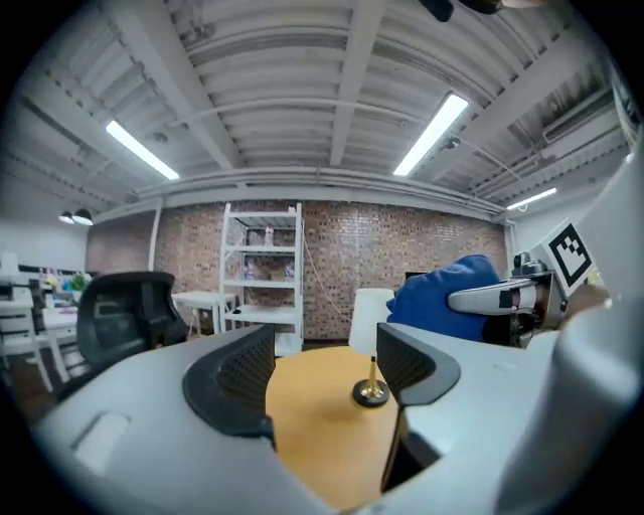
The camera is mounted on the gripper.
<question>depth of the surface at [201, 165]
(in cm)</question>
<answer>About 200.8 cm.</answer>
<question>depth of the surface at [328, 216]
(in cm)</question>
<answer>About 244.5 cm.</answer>
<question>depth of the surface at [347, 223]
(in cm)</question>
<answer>About 245.4 cm.</answer>
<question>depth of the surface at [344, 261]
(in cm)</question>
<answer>About 237.9 cm.</answer>
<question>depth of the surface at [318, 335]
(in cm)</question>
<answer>About 220.3 cm.</answer>
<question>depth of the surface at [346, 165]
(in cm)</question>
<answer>About 233.3 cm.</answer>
